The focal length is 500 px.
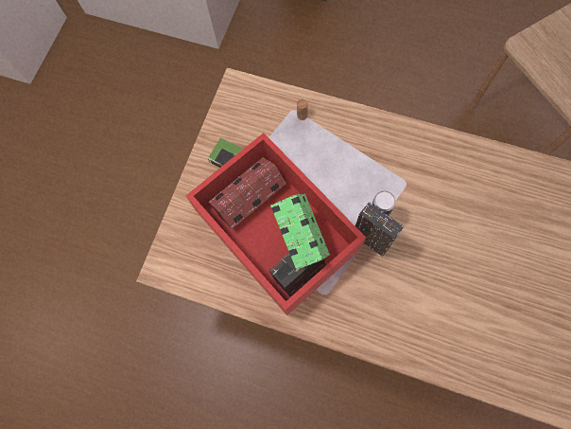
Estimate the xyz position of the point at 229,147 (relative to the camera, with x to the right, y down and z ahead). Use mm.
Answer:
(-157, -188, 1386)

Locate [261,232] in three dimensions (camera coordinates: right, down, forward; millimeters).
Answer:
(-65, 48, 1332)

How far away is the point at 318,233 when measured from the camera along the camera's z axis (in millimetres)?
1176

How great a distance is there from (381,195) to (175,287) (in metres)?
0.58

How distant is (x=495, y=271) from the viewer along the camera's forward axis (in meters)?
1.28

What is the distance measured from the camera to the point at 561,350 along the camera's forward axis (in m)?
1.22

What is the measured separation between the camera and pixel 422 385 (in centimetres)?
194.4

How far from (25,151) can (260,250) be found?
1.58 meters

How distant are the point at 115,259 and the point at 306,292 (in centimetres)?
124.0

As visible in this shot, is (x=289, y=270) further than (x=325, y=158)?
No

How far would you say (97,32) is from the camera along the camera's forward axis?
2506mm

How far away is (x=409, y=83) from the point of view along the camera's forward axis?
2.35 meters

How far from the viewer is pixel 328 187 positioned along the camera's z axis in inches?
53.83

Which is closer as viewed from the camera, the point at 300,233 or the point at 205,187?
the point at 300,233

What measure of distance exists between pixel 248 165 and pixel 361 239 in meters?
0.37

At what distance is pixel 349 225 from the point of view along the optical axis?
1208 millimetres
